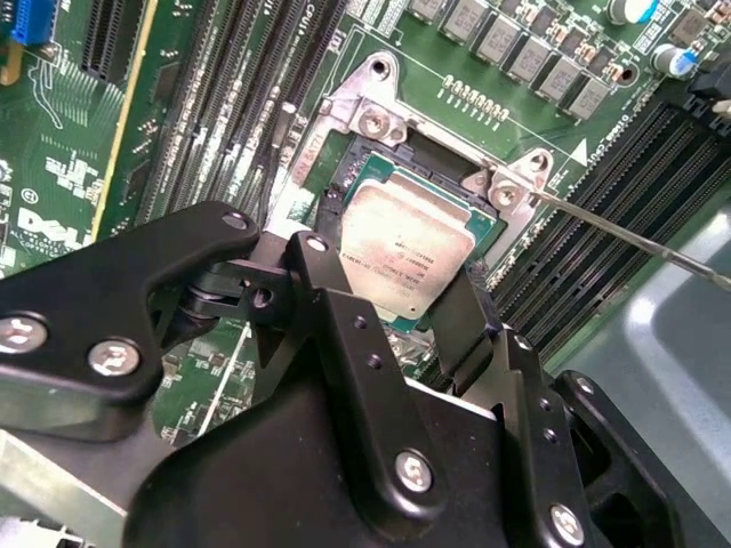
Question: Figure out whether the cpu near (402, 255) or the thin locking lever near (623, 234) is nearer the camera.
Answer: the thin locking lever

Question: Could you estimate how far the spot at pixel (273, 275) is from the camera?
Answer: 4.2 inches

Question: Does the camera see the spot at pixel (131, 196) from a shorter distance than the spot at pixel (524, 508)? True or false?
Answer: false

